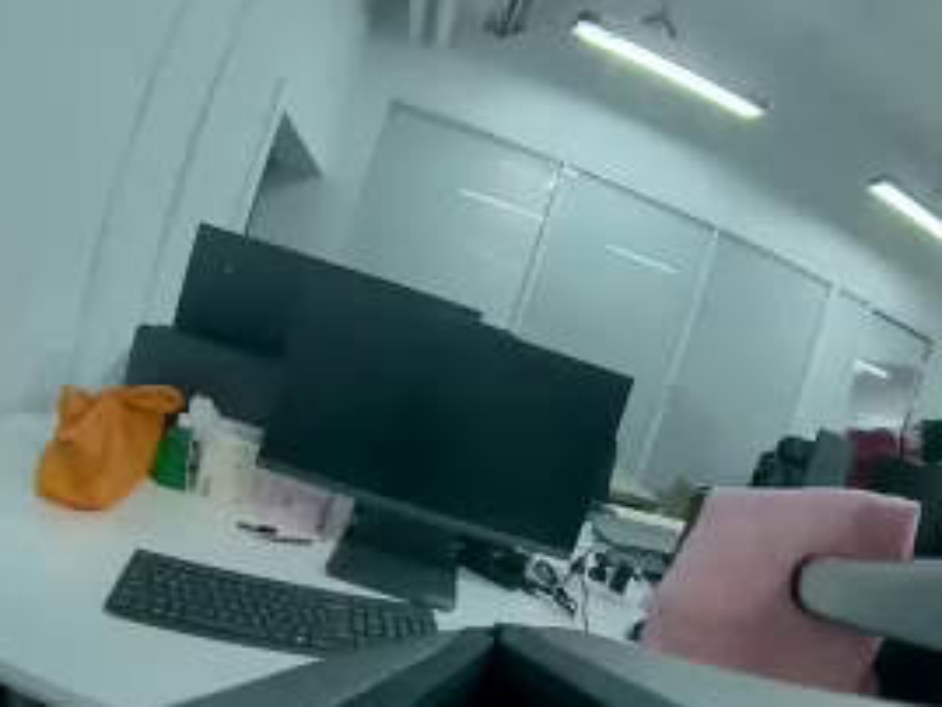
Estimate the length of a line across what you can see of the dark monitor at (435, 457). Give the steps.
Real size: about 52.2 cm
Edges: (275, 413), (589, 500)
Size in pixels = sqrt((589 - 275)^2 + (500 - 413)^2) = 326 px
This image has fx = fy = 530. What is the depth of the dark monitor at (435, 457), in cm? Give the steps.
Depth = focal length * real size / size in pixels = 530 * 52.2 / 326 = 84.9 cm
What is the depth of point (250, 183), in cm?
187.0
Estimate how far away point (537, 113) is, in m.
3.252
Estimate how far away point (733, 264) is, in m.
3.638
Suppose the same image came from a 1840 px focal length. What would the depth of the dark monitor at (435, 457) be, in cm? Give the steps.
Depth = focal length * real size / size in pixels = 1840 * 52.2 / 326 = 294.6 cm
